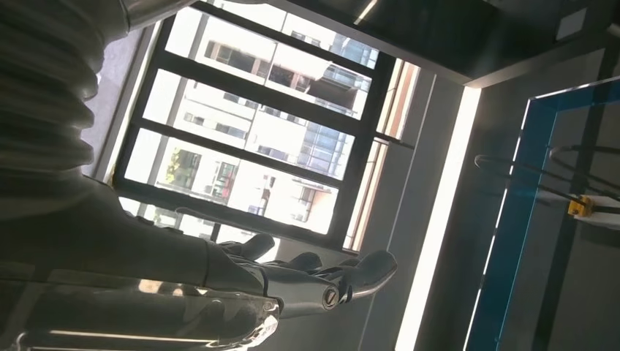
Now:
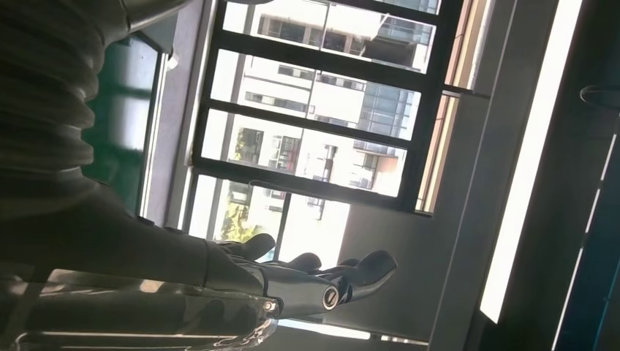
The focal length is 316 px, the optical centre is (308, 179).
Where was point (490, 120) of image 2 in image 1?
[414, 168]
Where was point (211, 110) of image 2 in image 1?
[142, 130]
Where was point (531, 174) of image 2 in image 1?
[443, 222]
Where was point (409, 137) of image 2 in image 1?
[341, 178]
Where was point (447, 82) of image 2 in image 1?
[379, 130]
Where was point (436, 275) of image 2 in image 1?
[358, 313]
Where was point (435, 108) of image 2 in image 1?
[367, 152]
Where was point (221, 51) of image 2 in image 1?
[160, 71]
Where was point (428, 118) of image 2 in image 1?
[359, 160]
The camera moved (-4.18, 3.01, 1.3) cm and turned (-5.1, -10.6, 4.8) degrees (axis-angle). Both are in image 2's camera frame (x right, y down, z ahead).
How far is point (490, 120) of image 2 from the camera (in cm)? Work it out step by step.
Match in image 1: (414, 168)
Lens distortion: small
With the camera's turn undone = (414, 168) rotated by (5.1, 10.6, -4.8) degrees = (483, 125)
Disparity in x = 483 - 490 = -7 px, too small to triangulate
Estimated depth ≈ 172.2 cm
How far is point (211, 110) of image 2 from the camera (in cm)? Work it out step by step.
Match in image 1: (142, 130)
Lens distortion: small
With the camera's turn undone = (142, 130) rotated by (5.1, 10.6, -4.8) degrees = (204, 117)
Disparity in x = 204 - 211 = -7 px, too small to triangulate
Estimated depth ≈ 189.1 cm
